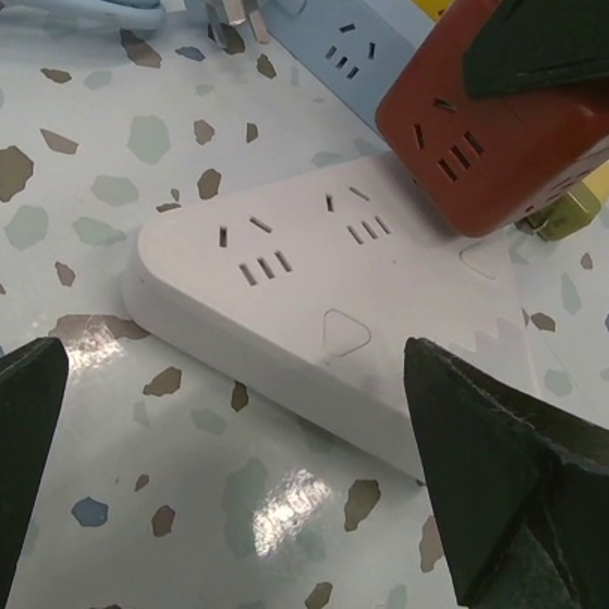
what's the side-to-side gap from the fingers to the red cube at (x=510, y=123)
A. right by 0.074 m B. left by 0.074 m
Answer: A.
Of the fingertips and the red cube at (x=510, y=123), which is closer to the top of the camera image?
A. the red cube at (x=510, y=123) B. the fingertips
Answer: A.
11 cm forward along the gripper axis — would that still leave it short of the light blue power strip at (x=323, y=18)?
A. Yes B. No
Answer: A.
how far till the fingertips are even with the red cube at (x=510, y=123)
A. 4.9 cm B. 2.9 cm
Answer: A.
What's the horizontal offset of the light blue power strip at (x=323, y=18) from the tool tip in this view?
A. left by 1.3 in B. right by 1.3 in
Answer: B.
